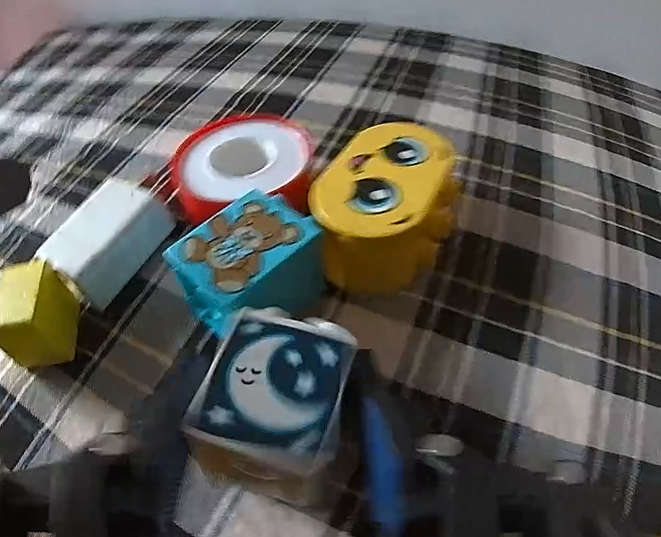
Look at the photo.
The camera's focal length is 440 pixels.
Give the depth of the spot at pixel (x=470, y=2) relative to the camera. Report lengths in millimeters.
around 249 mm
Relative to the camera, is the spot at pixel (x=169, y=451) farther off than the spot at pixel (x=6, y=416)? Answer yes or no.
no
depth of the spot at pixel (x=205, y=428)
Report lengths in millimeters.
around 87 mm
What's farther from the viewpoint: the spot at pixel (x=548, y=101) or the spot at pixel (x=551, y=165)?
the spot at pixel (x=548, y=101)
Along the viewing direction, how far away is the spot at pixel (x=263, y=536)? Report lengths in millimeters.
around 106 mm
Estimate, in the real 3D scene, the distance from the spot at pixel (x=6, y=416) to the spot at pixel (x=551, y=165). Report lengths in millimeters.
around 265 mm
